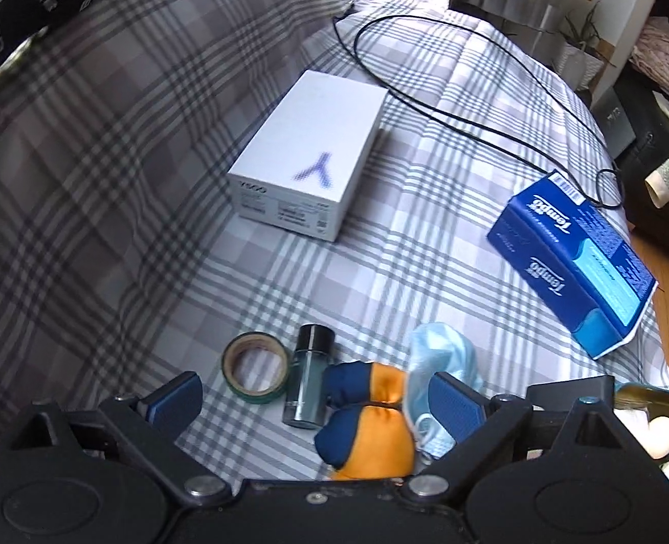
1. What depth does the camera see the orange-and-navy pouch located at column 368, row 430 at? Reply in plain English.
Around 20.2cm.
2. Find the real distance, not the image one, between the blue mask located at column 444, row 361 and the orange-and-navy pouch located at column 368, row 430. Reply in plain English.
Best guess: 5.9cm.
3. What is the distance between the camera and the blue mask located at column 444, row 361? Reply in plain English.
About 21.0cm.
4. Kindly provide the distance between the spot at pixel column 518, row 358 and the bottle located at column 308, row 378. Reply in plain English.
I get 17.1cm.
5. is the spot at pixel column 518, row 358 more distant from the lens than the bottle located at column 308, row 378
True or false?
true
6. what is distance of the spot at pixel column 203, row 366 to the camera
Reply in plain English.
The camera is 25.6cm from the spot at pixel column 203, row 366.
